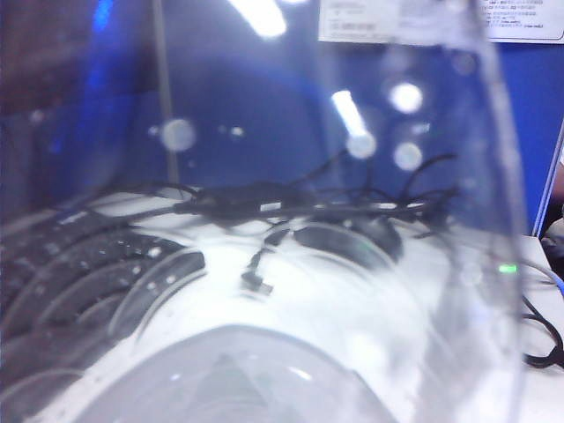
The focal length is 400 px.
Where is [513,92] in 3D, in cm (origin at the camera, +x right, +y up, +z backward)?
(27.1, 14.6, -48.8)

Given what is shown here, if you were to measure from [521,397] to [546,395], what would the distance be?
0.021 m

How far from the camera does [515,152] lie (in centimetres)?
50.6

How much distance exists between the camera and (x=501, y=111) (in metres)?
0.502

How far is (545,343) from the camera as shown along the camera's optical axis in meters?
0.339

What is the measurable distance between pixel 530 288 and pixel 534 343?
0.090 m

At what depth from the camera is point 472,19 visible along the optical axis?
486 mm

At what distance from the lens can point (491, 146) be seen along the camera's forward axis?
0.517 metres

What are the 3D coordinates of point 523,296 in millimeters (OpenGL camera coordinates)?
(222, -80, -383)

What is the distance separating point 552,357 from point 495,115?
0.311 meters

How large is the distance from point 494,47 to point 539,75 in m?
0.062

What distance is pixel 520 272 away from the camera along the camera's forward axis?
42.3cm

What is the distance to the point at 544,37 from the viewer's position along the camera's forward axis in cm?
45.2

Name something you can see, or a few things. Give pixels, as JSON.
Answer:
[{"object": "clear bottle wall", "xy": [352, 264]}]

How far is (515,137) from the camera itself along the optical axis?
500 millimetres
